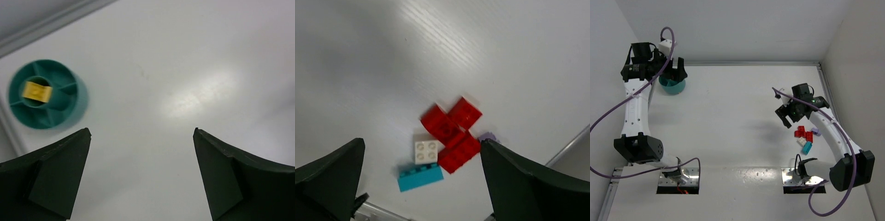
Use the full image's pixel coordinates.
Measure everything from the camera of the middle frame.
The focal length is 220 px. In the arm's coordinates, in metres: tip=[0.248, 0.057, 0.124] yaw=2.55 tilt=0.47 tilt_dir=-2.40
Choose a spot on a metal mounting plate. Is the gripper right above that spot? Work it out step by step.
Metal mounting plate: pixel (377, 219)
Going straight down, the gripper lands at: (409, 84)
Offset right in the image: about -0.058 m
Offset up in the image: about -0.221 m
Image right, in the arm's axes = (cos(yaw), sin(yaw)) = (cos(2.55), sin(2.55)) = (-0.830, 0.558)
Image up, in the arm's axes = (-sin(yaw), cos(yaw)) = (-0.558, -0.830)
Move = offset right * image right + offset up * image up = -0.058 * (-0.830, 0.558) + (-0.221) * (-0.558, -0.830) = (0.171, 0.151) m
Target = tip + move = (0.248, 0.057) + (0.171, 0.151) = (0.419, 0.208) m
Distance to move = sqrt(0.171^2 + 0.151^2) = 0.228 m
Lined up (within 0.02 m)? 0.228 >= 0.02, so no
